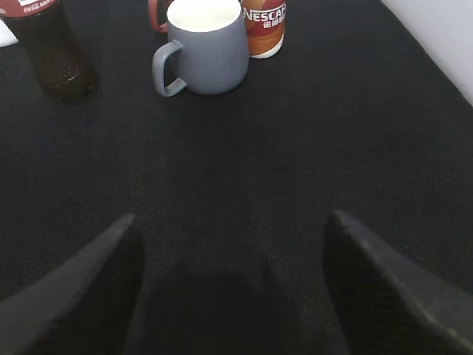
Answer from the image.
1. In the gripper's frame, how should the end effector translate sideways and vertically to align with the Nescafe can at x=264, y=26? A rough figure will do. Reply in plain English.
The in-plane displacement from the gripper axis to the Nescafe can at x=264, y=26 amounts to 3 centimeters right and 5 centimeters up.
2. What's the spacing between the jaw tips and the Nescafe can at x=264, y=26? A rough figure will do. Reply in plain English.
26 centimeters.
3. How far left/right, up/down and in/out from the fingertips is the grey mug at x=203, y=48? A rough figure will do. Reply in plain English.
To get to the grey mug at x=203, y=48: 2 centimeters left, 4 centimeters up and 20 centimeters forward.
